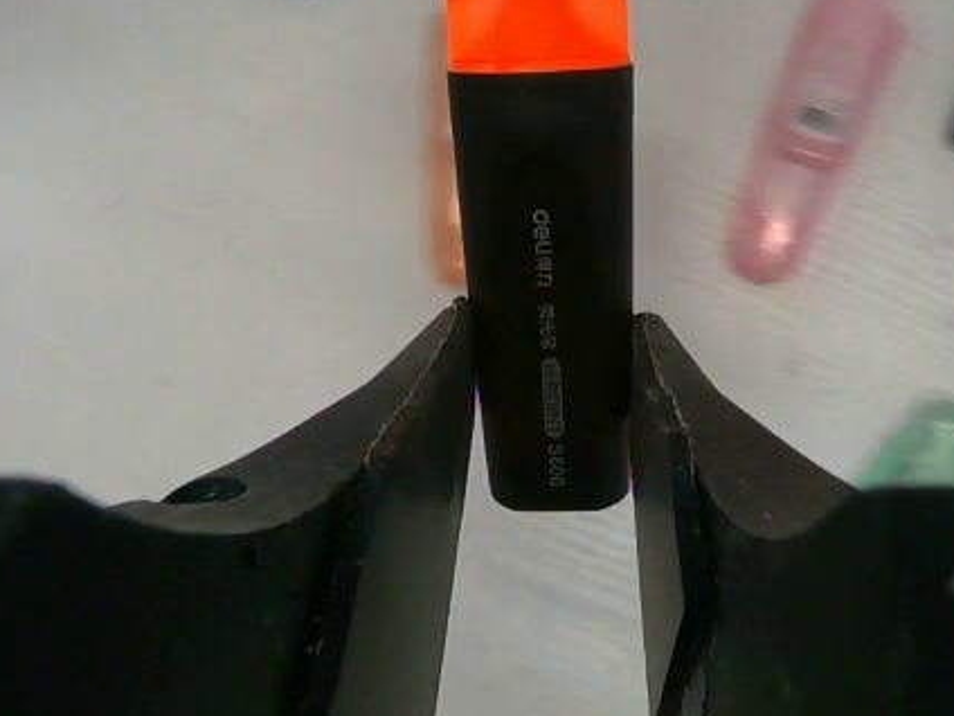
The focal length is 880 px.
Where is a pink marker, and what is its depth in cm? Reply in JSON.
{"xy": [849, 41], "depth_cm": 24.8}
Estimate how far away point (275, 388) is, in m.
0.276
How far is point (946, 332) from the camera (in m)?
0.248
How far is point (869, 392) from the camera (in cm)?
24.9
